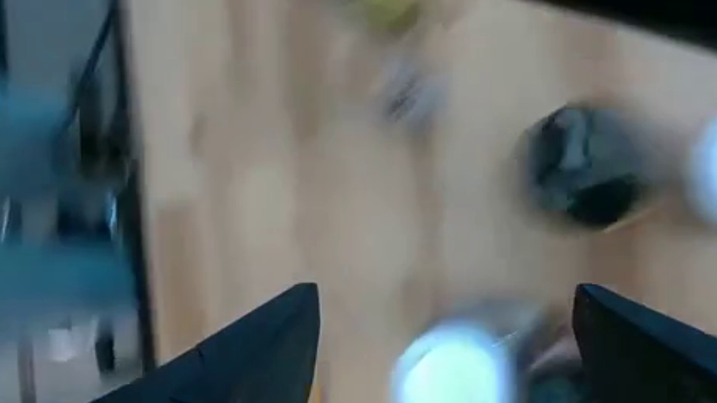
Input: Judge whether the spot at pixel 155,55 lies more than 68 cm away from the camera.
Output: No
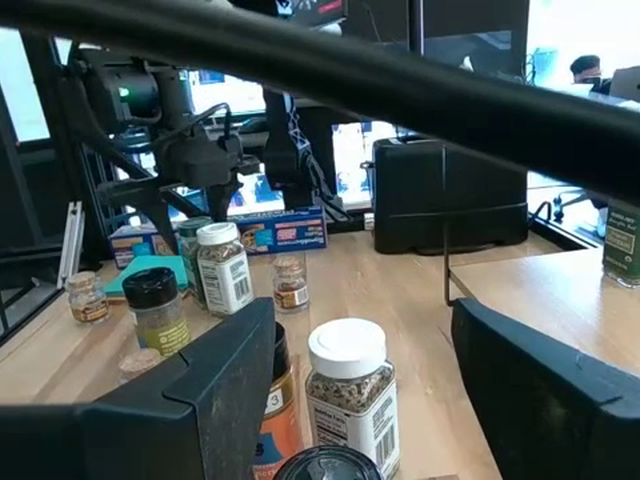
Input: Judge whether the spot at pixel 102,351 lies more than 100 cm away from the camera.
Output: No
